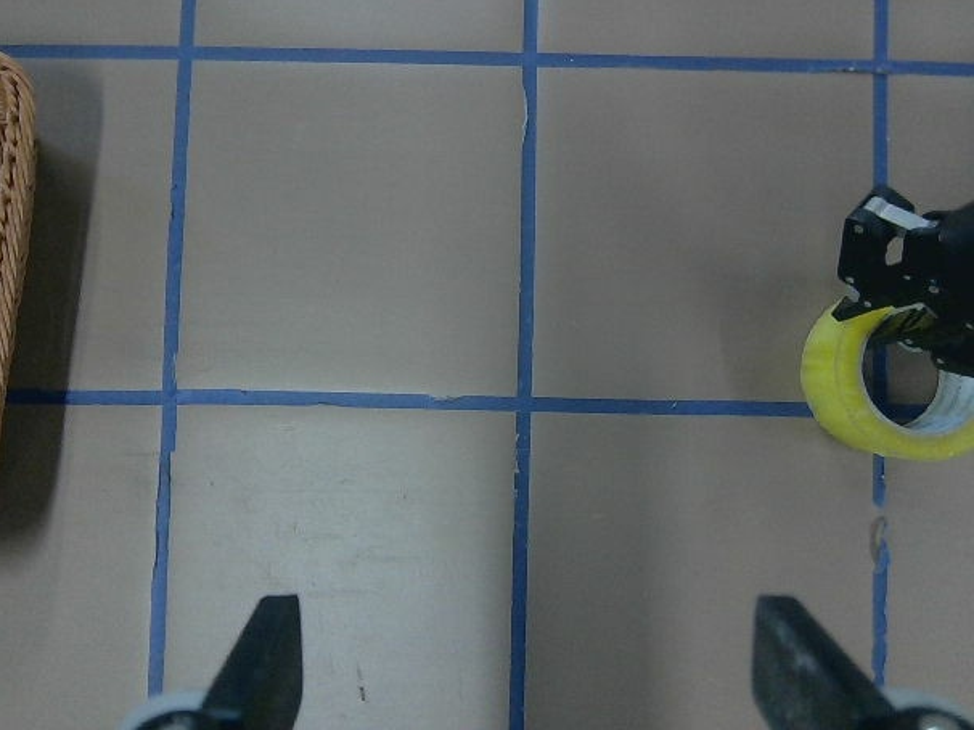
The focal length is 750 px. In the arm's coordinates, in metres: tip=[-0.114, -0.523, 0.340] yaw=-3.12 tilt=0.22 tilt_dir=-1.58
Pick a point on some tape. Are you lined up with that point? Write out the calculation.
Tape: pixel (939, 433)
Spot straight below the gripper: (484, 484)
Gap right in the image: about 0.278 m
Gap up in the image: about 0.030 m
Image right, in the arm's axes = (cos(yaw), sin(yaw)) = (cos(-3.12), sin(-3.12)) = (-1.000, -0.022)
Image up, in the arm's axes = (-sin(yaw), cos(yaw)) = (0.022, -1.000)
Move = gap right * image right + gap up * image up = 0.278 * (-1.000, -0.022) + 0.030 * (0.022, -1.000) = (-0.277, -0.036) m
Goal = tip + move = (-0.114, -0.523) + (-0.277, -0.036) = (-0.391, -0.559) m
Length of the move = sqrt((-0.277)^2 + (-0.036)^2) = 0.279 m
Lined up (within 0.02 m)? 0.279 >= 0.02, so no
